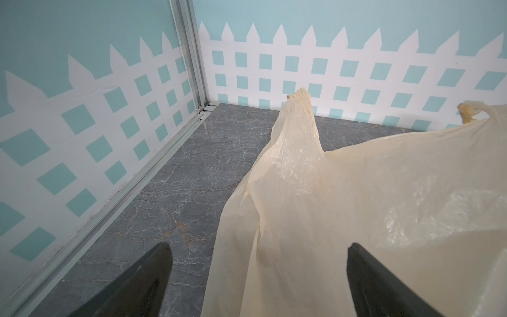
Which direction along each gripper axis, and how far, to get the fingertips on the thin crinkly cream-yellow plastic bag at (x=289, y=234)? 40 mm right, 84 mm down and 83 mm forward.
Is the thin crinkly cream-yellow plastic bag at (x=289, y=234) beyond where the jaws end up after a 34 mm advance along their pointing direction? Yes.
